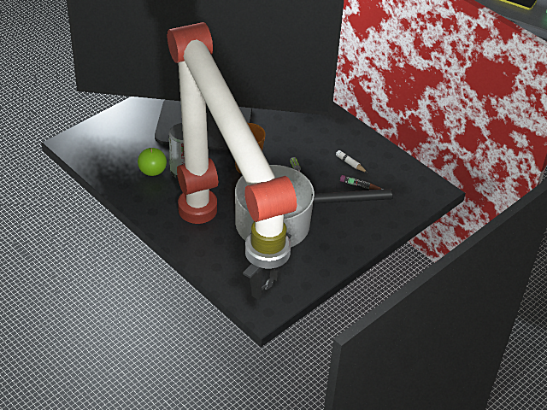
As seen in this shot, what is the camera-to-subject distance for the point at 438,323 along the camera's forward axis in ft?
6.983

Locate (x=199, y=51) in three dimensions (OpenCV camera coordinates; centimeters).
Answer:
(-14.0, -29.2, 198.8)

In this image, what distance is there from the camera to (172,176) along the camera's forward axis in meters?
2.399

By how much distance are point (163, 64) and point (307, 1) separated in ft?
1.245

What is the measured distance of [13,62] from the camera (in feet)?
12.307

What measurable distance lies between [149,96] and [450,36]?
78.7 centimetres

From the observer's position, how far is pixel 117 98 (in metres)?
3.637

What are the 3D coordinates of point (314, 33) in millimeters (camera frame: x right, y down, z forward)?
(91, -377, 2302)

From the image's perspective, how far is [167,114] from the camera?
253.4cm

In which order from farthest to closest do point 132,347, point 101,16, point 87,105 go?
point 87,105
point 132,347
point 101,16

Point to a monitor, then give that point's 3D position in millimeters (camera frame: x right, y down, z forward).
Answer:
(247,53), at (-59, -342, 2358)

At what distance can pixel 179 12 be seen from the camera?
229.7 cm

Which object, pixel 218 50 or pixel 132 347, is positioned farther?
pixel 132 347

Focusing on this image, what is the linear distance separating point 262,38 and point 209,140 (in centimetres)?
29.5

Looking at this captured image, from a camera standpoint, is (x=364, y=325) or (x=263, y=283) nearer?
(x=364, y=325)

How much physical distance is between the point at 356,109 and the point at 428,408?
3.346ft

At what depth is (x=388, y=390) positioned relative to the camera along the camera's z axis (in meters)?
2.146

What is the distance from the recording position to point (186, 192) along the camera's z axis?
2225 mm
